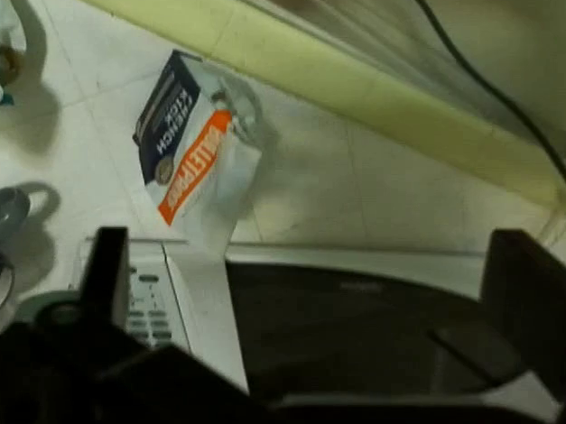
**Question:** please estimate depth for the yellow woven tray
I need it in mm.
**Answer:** No yellow woven tray in view, so I can't say.

**Question:** Which of pixel [449, 373] and the coffee bag is at the front, depth-wise?
**Answer:** The coffee bag.

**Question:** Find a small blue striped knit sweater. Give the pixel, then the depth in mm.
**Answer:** This image doesn't seem to have a small blue striped knit sweater in it.

